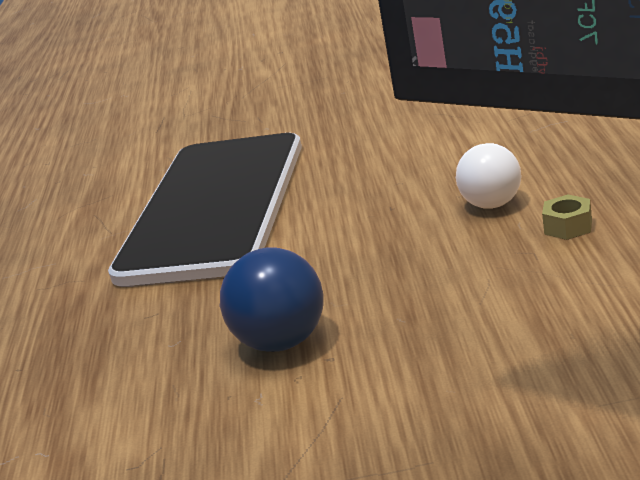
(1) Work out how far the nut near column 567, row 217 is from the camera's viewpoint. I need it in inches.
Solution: Approx. 18.3 inches.
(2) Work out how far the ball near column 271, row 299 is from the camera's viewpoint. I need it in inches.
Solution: Approx. 16.2 inches.
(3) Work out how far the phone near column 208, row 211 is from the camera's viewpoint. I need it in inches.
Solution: Approx. 21.3 inches.
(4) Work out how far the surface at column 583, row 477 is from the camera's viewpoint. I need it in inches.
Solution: Approx. 13.4 inches.
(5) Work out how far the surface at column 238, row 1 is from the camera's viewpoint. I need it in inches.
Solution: Approx. 35.9 inches.
